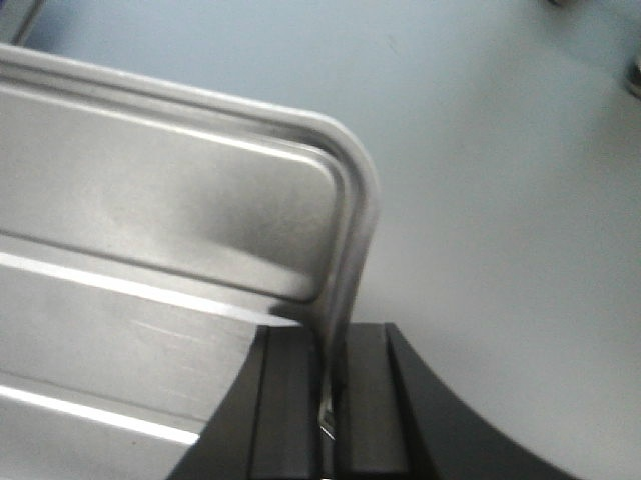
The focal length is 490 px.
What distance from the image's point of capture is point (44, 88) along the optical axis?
11.6 centimetres

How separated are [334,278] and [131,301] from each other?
2.17 inches

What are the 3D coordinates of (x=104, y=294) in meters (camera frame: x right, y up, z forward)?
(-0.057, -0.019, 0.132)

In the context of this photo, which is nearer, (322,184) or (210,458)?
(210,458)

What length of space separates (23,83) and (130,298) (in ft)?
0.190

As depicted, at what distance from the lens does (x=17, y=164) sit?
0.120m

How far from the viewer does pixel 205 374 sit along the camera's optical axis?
0.141 metres

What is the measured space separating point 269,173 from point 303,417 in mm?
56

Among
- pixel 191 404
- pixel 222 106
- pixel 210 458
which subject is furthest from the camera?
pixel 191 404

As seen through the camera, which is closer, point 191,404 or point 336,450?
point 336,450

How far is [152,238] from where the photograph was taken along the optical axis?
0.120 metres

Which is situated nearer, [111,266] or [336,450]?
[336,450]

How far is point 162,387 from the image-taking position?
14.7 centimetres

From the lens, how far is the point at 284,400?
86 mm

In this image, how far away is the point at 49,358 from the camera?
148mm

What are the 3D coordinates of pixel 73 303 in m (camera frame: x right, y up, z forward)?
(-0.067, -0.022, 0.135)

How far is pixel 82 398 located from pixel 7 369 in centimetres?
2.4

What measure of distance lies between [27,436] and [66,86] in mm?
121

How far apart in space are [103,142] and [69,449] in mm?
111

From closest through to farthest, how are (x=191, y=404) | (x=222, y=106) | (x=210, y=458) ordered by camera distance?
(x=210, y=458) → (x=222, y=106) → (x=191, y=404)

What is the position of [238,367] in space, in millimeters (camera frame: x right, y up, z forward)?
(-22, -40, 136)

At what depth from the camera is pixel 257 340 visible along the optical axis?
4.19 inches

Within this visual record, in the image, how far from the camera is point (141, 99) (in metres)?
0.114
